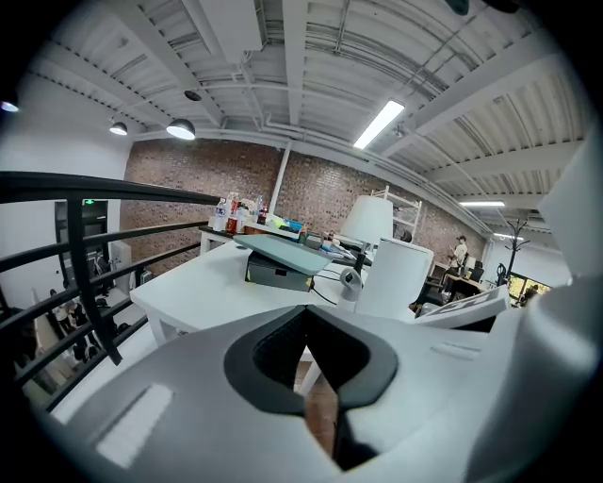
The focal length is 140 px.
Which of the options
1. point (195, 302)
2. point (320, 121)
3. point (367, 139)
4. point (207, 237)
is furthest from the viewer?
point (320, 121)

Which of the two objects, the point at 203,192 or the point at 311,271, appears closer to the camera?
the point at 311,271

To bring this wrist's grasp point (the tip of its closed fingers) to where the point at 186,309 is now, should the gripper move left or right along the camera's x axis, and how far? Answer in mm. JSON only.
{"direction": "left", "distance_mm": 240}

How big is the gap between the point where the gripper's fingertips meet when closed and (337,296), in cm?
38.2

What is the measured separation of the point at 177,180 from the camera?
288.7 cm

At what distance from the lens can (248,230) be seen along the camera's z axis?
1.03 meters

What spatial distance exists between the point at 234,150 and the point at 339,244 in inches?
125.59

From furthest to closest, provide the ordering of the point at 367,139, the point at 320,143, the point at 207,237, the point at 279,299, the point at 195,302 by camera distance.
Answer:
the point at 320,143 > the point at 367,139 > the point at 207,237 > the point at 279,299 > the point at 195,302

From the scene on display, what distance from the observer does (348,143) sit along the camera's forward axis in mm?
2469

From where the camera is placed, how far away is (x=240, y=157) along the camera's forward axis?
290.9 centimetres

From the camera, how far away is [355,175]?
121.95 inches

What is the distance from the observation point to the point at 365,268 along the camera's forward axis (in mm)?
852

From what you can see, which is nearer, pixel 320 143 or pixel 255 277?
pixel 255 277

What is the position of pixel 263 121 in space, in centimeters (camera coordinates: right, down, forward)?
(-78.8, -236.8, 240.3)

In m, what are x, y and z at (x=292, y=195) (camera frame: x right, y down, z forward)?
(-0.206, -0.910, 3.107)

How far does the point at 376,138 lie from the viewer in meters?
2.47

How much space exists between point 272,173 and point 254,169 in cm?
42.6

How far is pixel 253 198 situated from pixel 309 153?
1.63 m

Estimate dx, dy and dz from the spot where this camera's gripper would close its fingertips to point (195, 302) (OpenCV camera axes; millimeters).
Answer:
(-239, 90, 141)

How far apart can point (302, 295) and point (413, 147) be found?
3.62 meters

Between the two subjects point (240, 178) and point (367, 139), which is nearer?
point (367, 139)

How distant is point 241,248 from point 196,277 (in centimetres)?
34.6

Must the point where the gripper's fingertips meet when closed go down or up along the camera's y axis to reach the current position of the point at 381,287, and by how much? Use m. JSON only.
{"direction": "down", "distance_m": 0.075}

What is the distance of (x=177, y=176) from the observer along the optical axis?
2.87 metres

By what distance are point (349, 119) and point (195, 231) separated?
4256mm

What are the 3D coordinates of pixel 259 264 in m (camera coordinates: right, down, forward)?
(-0.123, 0.082, 0.400)

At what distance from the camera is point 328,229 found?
127.99 inches
